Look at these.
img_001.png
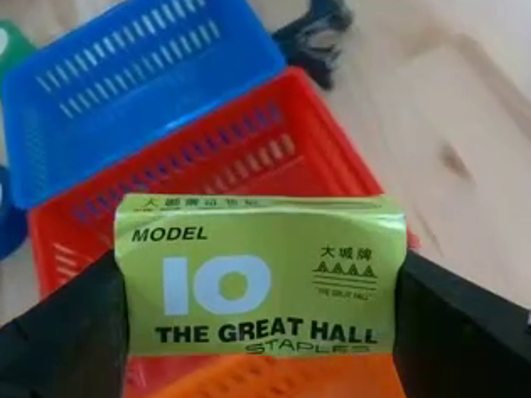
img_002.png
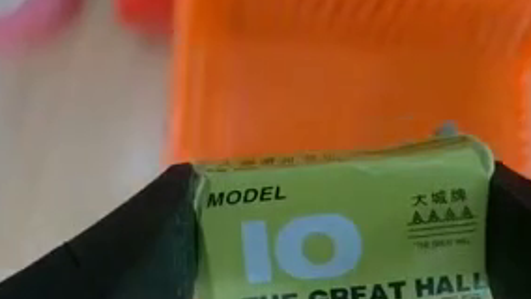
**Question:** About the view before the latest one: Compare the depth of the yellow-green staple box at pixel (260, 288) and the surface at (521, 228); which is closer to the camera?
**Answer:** The yellow-green staple box at pixel (260, 288).

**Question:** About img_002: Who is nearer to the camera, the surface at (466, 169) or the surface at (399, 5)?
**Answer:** The surface at (466, 169).

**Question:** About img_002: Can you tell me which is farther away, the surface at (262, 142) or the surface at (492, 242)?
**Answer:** The surface at (262, 142).

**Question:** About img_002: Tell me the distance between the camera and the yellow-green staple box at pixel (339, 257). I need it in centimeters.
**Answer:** Roughly 10.5 cm.

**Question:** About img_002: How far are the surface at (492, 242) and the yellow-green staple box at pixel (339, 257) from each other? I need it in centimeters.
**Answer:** Roughly 2.5 cm.

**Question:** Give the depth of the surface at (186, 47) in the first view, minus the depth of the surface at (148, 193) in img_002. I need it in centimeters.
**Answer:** 26.4 cm.

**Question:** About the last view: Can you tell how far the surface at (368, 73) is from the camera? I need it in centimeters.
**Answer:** Roughly 24.8 cm.

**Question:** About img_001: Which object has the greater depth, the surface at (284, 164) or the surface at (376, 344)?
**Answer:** The surface at (284, 164).

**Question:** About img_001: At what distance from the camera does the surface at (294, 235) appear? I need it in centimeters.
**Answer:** Roughly 9.8 cm.

